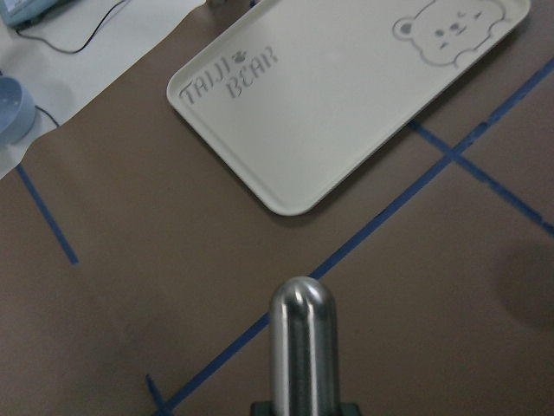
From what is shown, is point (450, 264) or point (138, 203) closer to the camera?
point (450, 264)

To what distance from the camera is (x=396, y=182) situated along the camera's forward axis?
1.370ft

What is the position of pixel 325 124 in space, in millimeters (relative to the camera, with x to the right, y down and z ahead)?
(55, -98, 459)

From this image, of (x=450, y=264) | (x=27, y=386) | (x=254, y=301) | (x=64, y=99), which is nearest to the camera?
(x=450, y=264)

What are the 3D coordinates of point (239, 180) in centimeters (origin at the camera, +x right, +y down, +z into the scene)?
(-4.4, -3.4, 46.4)

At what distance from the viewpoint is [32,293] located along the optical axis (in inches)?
19.26

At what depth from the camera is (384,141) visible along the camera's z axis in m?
0.43

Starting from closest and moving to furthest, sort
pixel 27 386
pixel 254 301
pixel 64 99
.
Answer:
pixel 254 301 → pixel 27 386 → pixel 64 99

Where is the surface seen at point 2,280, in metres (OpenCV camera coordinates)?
(-0.348, 0.088, 0.507)

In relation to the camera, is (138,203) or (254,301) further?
(138,203)

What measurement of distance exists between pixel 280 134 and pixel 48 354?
365 millimetres

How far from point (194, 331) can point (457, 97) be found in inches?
14.69

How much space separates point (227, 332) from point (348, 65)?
0.33 metres

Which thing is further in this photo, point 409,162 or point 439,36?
point 439,36

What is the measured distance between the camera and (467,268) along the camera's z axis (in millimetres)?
374

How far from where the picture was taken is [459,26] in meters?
0.46

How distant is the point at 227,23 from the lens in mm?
546

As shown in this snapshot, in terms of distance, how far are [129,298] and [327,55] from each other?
14.50 inches

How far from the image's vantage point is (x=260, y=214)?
0.44m

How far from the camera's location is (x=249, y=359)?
15.69 inches

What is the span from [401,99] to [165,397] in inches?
15.80

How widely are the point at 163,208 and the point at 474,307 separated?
1.136 feet

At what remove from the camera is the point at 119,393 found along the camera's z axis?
422 millimetres
